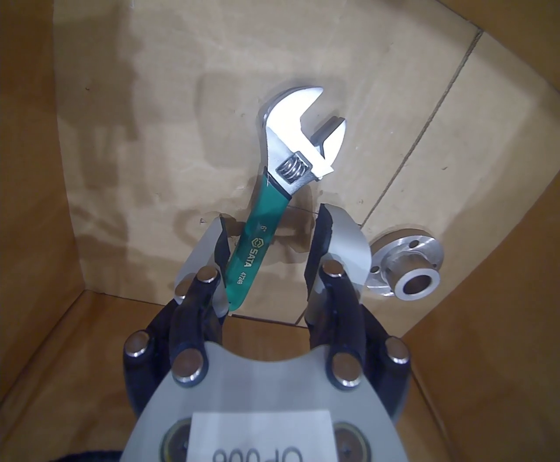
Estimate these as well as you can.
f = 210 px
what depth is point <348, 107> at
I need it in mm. 97 mm
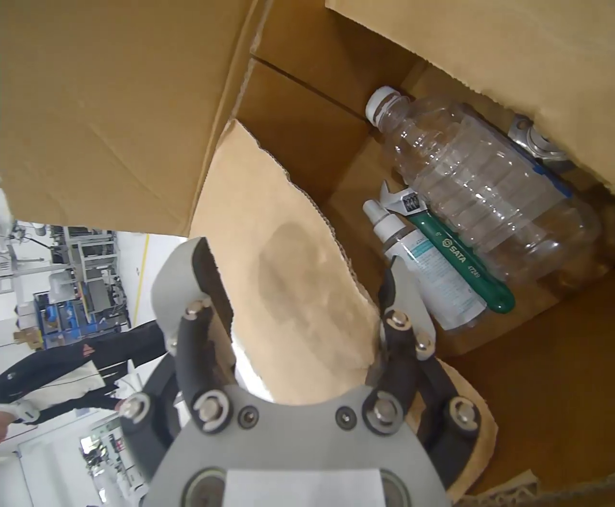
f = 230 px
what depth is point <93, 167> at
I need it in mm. 138 mm
